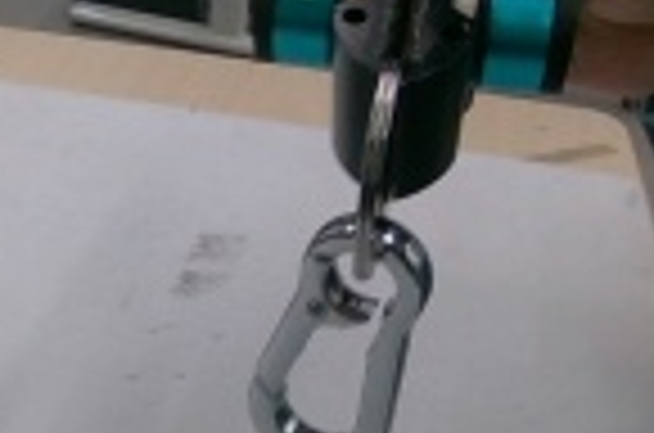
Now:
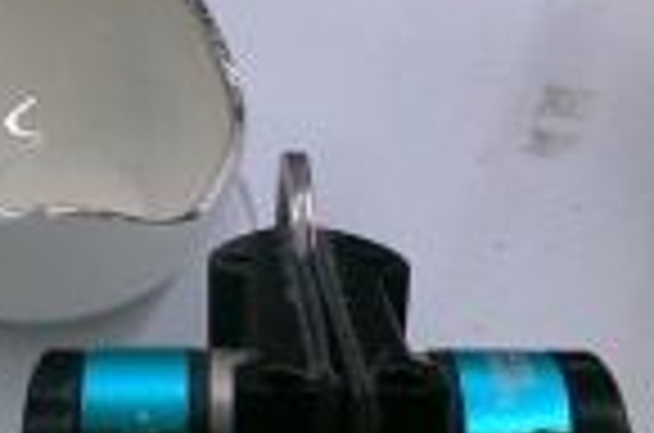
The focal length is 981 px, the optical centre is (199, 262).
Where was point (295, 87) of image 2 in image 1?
out of view
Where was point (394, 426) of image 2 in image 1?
on the gripper
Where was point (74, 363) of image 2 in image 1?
on the gripper
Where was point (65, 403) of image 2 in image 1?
on the gripper
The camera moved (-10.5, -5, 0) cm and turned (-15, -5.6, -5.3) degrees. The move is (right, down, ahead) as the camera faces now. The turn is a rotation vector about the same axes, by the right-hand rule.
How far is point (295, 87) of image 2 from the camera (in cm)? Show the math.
In image 1: out of view, so can't triangulate
Depth ≈ 42.9 cm
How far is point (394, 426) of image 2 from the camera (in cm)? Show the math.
In image 1: it moves with the camera, so can't triangulate
Depth ≈ 8.1 cm
